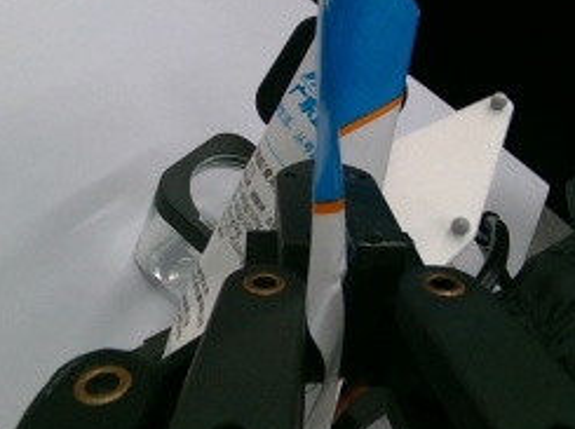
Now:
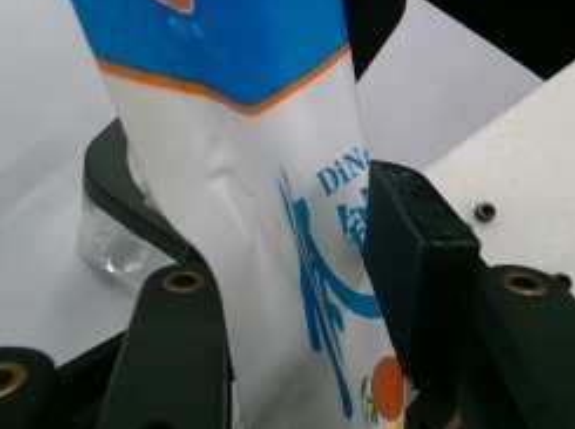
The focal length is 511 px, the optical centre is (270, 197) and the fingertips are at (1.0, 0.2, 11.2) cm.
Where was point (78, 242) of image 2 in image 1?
[135, 253]
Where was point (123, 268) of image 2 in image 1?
[167, 276]
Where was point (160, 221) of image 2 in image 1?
[209, 233]
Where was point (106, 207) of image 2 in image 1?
[171, 220]
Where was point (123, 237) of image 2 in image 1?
[172, 250]
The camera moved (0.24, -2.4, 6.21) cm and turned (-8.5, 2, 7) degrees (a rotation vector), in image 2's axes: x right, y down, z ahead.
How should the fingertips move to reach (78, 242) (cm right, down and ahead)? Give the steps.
In image 1: (135, 253)
Lens distortion: small
With the camera's turn undone = (135, 253) rotated by (8.5, -2, -7) degrees = (120, 194)
Shift in y = 194 - 242 = -48 px
Pixels from centre = 194 - 197 = -3 px
Depth = (focal length · move down - pixels from centre · move ahead) / shift = (511 · (-2.4) - (-3) · 6.21) / (-48) = (-1226.4 - (-18.63)) / (-48) = -1207.77 / (-48) = 25.2 cm
Right of the camera = (x - centre x) · depth / focal length = (78 - 270) · 25.2 / 511 = -9.5 cm
Down from the camera = (y - centre y) · depth / focal length = (242 - 197) · 25.2 / 511 = 2.2 cm
Offset = (right, down, depth) - fingertips = (-9.5, 2.2, 25.2) - (1.0, 0.2, 11.2) = (-10.5, 2.0, 14.0) cm
Would closing now pinch that exact spot? no
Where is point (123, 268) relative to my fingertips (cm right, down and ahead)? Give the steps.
In image 1: (167, 276)
Lens distortion: small
With the camera's turn undone = (167, 276) rotated by (8.5, -2, -7) degrees = (156, 213)
Shift in y = 213 - 268 = -55 px
Pixels from centre = 213 - 197 = 16 px
Depth = (focal length · move down - pixels from centre · move ahead) / shift = (511 · (-2.4) - 16 · 6.21) / (-55) = (-1226.4 - 99.36) / (-55) = -1325.76 / (-55) = 24.1 cm
Right of the camera = (x - centre x) · depth / focal length = (123 - 270) · 24.1 / 511 = -6.9 cm
Down from the camera = (y - centre y) · depth / focal length = (268 - 197) · 24.1 / 511 = 3.3 cm
Offset = (right, down, depth) - fingertips = (-6.9, 3.3, 24.1) - (1.0, 0.2, 11.2) = (-7.9, 3.1, 12.9) cm
Would closing now pinch that exact spot? no
